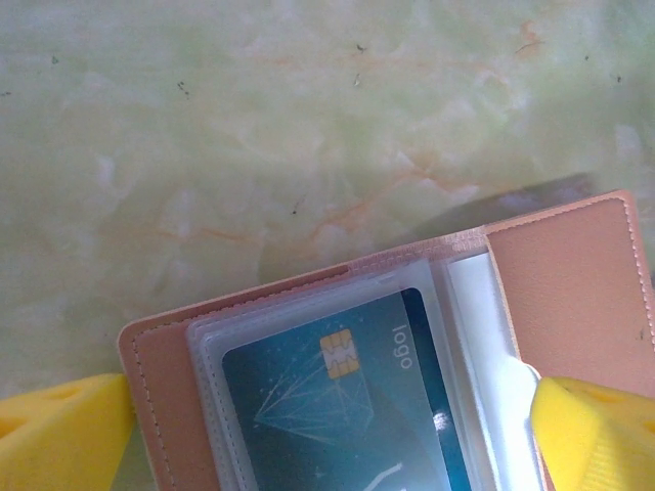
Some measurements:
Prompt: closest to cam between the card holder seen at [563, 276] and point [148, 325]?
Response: Point [148, 325].

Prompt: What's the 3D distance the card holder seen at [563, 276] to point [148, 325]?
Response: Approximately 0.121 m.

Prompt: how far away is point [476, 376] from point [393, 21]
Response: Approximately 0.111 m.

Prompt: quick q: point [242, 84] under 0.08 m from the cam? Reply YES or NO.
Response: NO.

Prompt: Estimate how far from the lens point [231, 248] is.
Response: Approximately 0.105 m.

